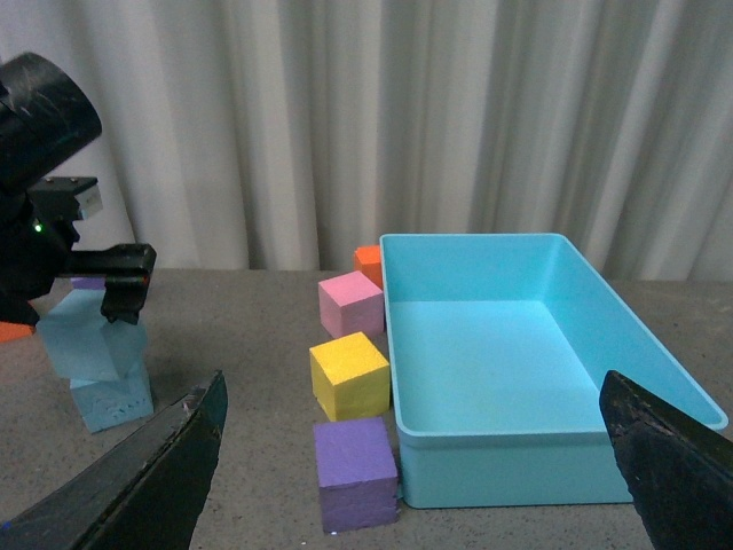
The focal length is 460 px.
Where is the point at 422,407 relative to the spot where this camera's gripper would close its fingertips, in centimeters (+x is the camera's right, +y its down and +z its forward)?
(4.9, 10.8, 36.8)

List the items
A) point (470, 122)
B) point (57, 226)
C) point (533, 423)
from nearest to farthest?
point (57, 226)
point (533, 423)
point (470, 122)

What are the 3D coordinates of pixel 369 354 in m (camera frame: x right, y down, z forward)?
(0.002, 0.072, 0.445)

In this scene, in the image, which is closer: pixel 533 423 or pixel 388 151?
pixel 533 423

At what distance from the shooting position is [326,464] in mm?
340

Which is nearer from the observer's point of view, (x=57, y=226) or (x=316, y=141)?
(x=57, y=226)

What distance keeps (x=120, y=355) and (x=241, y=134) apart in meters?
0.372

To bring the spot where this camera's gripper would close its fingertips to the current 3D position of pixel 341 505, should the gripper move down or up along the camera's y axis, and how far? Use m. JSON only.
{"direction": "down", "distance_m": 0.146}

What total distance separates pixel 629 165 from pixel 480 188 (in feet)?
0.682

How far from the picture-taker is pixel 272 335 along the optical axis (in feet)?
1.891

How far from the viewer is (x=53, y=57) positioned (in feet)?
1.856

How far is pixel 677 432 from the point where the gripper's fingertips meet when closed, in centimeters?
5.1

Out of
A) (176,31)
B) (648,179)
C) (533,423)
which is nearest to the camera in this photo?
(533,423)

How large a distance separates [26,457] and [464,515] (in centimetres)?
39.6

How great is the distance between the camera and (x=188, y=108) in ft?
1.959

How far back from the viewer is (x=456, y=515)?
36.7 centimetres

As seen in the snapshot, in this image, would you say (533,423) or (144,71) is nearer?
(533,423)

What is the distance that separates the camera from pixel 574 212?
71.3 cm

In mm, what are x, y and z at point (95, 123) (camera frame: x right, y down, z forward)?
(-166, -97, 277)

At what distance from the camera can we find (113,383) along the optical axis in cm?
42.2

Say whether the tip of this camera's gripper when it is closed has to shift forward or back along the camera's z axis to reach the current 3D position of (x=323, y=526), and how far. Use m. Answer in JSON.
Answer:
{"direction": "forward", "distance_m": 0.248}

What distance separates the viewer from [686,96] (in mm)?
615

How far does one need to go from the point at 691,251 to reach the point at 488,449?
564 mm

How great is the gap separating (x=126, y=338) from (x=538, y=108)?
23.27 inches

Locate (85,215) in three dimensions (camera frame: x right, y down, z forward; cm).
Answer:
(-21.5, -4.9, 34.6)

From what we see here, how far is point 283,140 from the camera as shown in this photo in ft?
2.061

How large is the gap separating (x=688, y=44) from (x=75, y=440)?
846 mm
